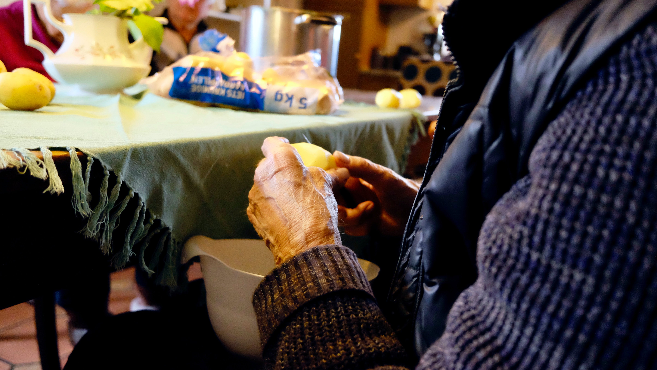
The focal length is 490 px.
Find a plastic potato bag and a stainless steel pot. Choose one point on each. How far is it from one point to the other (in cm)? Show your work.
Plastic potato bag: at (249, 81), depth ≈ 93.0 cm
Stainless steel pot: at (291, 33), depth ≈ 130.6 cm
Difference across the image ≈ 21.2 cm
Depth difference = 130.6 - 93.0 = 37.6 cm
Distance = sqrt(difference across the image^2 + depth difference^2) = sqrt(21.2^2 + 37.6^2) = 43.2 cm
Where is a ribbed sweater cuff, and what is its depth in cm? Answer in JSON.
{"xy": [305, 284], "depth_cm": 51.5}
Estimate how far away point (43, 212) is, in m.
0.53
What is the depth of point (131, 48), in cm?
92.5
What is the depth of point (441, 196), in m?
0.49
